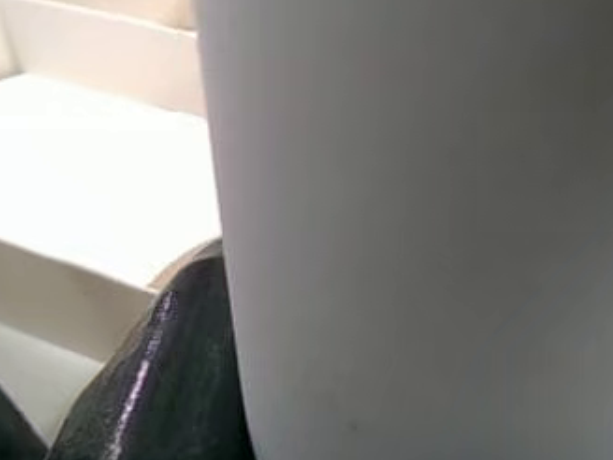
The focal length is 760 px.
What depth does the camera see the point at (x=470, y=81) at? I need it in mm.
46
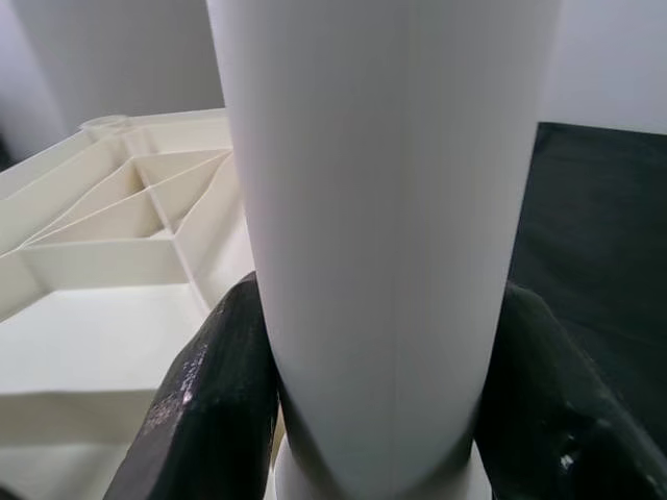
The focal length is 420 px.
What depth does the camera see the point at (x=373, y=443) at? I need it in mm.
61
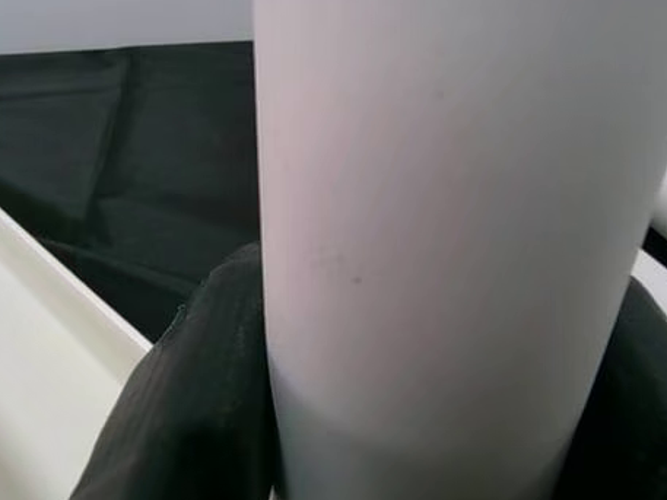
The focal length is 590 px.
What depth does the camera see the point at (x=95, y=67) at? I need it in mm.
467
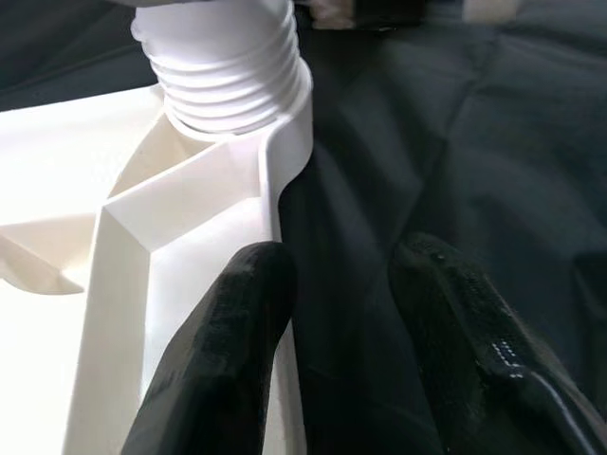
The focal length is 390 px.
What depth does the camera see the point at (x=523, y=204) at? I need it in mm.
144
